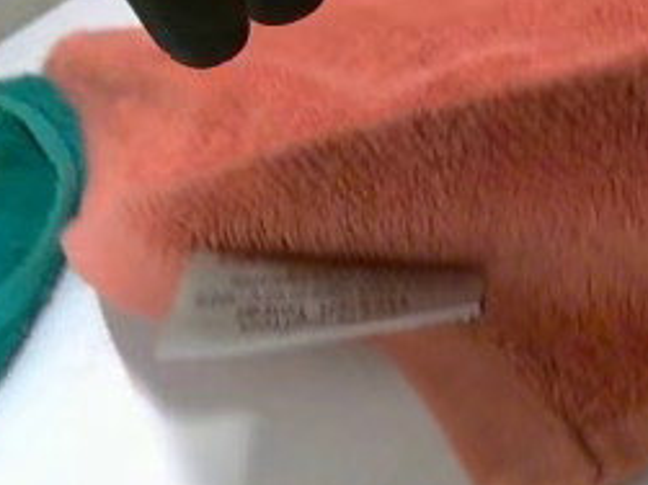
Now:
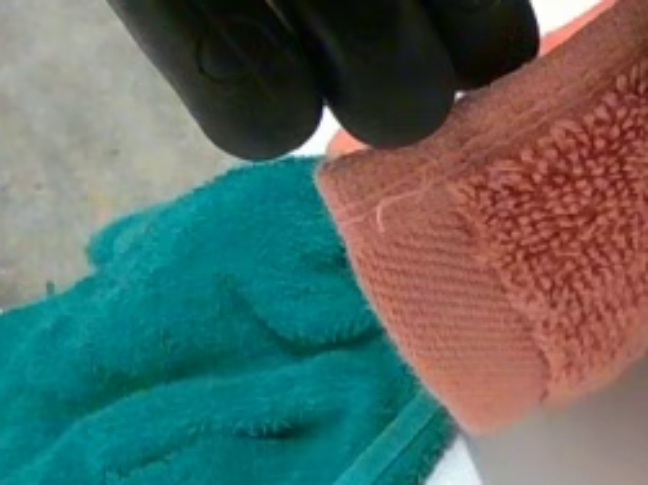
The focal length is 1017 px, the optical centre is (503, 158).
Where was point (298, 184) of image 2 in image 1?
out of view
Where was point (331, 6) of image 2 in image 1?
moved
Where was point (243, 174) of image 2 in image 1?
out of view
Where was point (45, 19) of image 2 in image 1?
out of view
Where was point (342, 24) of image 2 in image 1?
moved
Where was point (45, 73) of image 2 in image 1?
out of view
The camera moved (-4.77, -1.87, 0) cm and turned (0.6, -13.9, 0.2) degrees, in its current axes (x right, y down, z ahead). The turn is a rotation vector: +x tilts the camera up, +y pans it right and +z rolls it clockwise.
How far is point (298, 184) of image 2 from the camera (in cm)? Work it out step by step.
In image 1: out of view, so can't triangulate
Depth by eye: about 37.2 cm
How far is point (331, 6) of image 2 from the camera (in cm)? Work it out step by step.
In image 1: it moved, so can't triangulate
Depth by eye: about 11.8 cm
